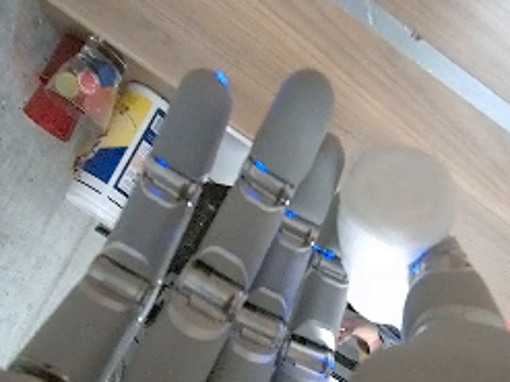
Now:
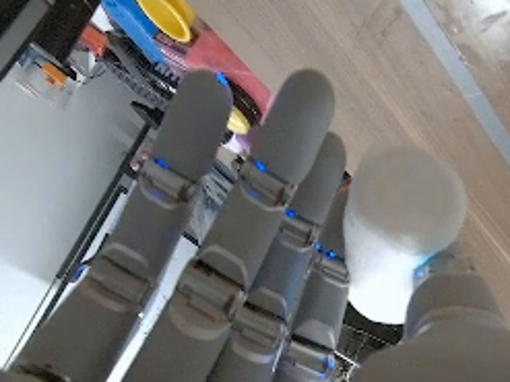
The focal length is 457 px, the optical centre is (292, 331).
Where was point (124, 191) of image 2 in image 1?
hidden
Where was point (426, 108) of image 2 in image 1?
out of view
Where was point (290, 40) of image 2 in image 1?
out of view
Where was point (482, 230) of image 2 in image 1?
out of view
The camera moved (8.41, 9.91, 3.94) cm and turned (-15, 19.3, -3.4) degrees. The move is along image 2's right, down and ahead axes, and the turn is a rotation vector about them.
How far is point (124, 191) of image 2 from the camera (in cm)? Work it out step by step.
In image 1: hidden, so can't triangulate
Depth by eye ≈ 184.7 cm
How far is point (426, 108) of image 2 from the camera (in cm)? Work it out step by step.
In image 1: out of view, so can't triangulate
Depth by eye ≈ 40.3 cm
